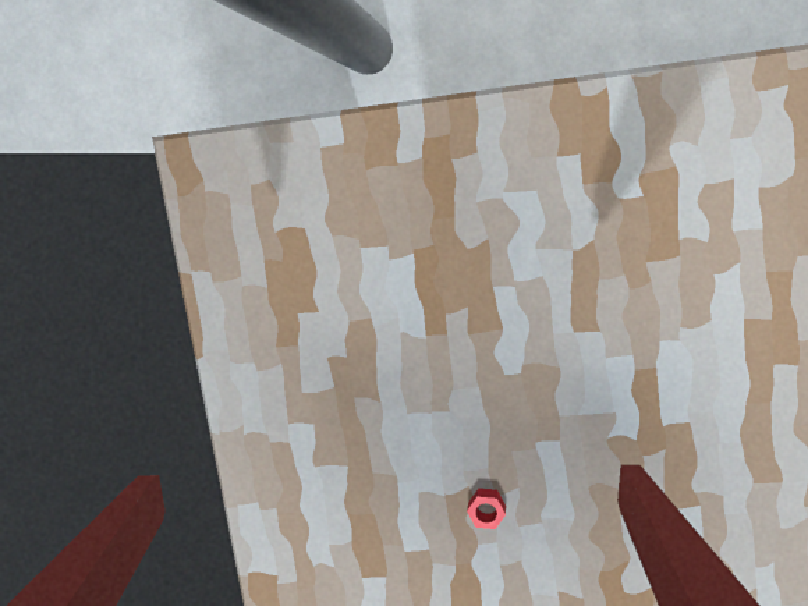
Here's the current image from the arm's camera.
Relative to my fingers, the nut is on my right.
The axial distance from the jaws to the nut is 8.0 cm.
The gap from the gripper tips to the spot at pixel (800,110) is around 17.8 cm.
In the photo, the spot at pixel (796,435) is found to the right of the gripper.
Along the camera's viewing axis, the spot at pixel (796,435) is 23.4 cm out.
